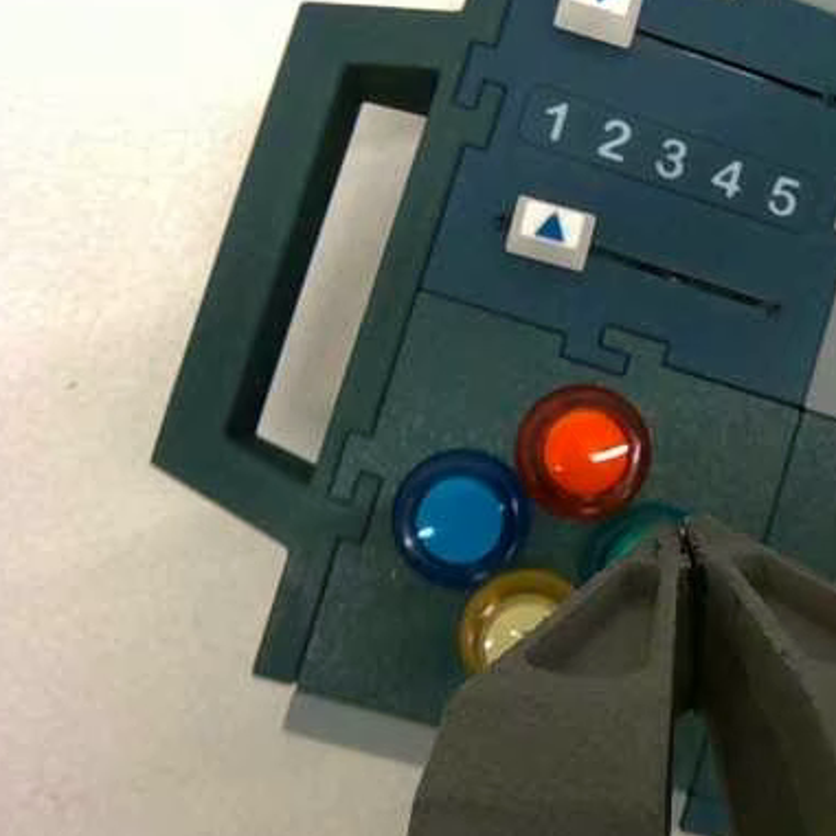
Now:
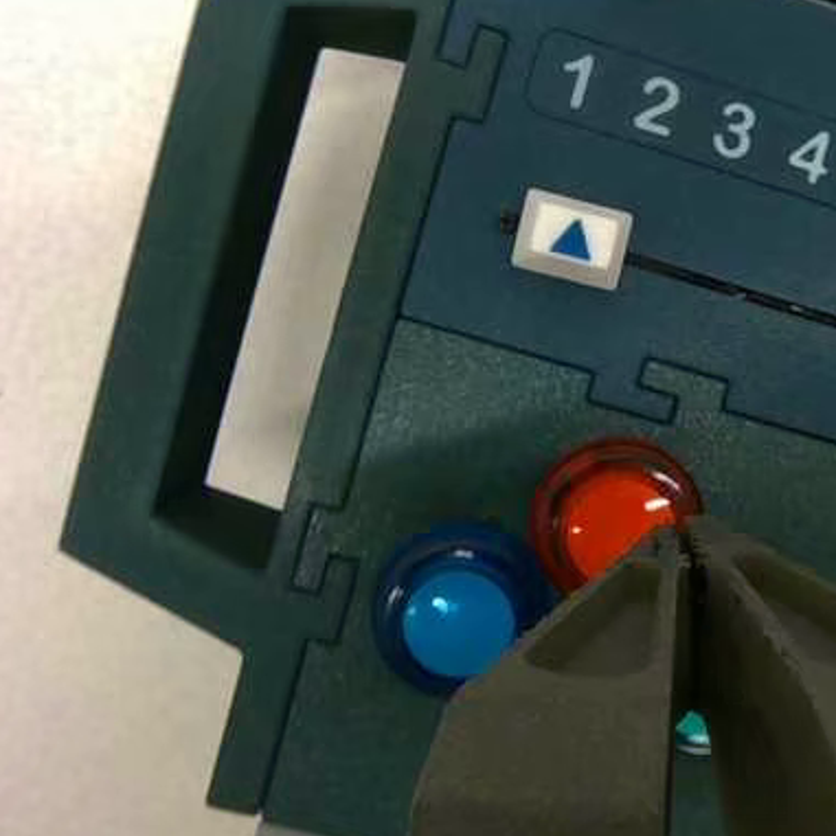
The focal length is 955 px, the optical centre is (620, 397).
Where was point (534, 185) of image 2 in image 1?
[523, 192]
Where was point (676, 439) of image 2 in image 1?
[629, 387]
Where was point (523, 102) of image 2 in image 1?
[515, 135]
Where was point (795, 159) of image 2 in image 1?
[716, 180]
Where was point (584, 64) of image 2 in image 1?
[561, 109]
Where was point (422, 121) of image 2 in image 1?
[441, 147]
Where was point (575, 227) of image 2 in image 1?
[554, 217]
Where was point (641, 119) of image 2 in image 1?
[603, 149]
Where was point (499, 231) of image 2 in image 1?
[496, 227]
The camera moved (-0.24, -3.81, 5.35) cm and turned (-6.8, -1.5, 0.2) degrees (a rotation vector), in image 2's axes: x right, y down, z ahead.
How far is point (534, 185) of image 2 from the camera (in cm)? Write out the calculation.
In image 1: (523, 192)
Lens distortion: small
Without the rotation = (523, 192) rotated by (6.8, 1.5, -0.2) degrees = (544, 71)
Parallax in y = 71 - 185 = -114 px
Pixels from centre = 71 - 397 = -326 px
Depth = (focal length * move down - pixels from centre * move ahead) / parallax = (955 * (-3.81) - (-326) * 5.35) / (-114) = (-3638.55 - (-1744.1)) / (-114) = -1894.45 / (-114) = 16.6 cm
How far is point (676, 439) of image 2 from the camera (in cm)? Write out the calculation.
In image 1: (629, 387)
Lens distortion: small
Without the rotation = (629, 387) rotated by (6.8, 1.5, -0.2) degrees = (654, 273)
Parallax in y = 273 - 439 = -166 px
Pixels from centre = 273 - 397 = -124 px
Depth = (focal length * move down - pixels from centre * move ahead) / parallax = (955 * (-3.81) - (-124) * 5.35) / (-166) = (-3638.55 - (-663.4)) / (-166) = -2975.15 / (-166) = 17.9 cm
